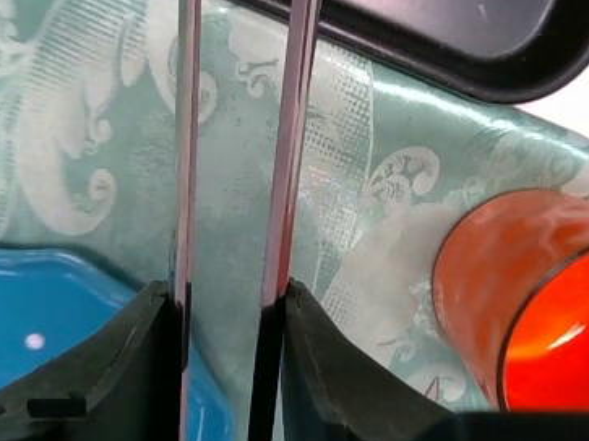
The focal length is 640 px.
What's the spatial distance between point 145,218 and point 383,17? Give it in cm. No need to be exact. About 13 centimeters
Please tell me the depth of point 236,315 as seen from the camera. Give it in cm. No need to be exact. About 28 centimeters
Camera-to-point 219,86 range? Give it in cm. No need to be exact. About 25 centimeters
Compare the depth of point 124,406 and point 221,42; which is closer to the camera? Point 124,406
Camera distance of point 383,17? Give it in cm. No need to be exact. About 26 centimeters
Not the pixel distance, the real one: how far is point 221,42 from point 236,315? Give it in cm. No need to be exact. About 12 centimeters
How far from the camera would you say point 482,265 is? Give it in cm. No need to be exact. About 24 centimeters
